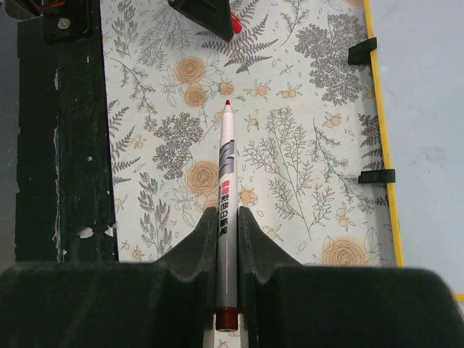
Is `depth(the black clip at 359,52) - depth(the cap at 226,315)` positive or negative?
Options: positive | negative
positive
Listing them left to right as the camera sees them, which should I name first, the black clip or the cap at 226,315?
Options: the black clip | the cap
the cap
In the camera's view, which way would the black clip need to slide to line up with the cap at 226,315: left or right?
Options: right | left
left
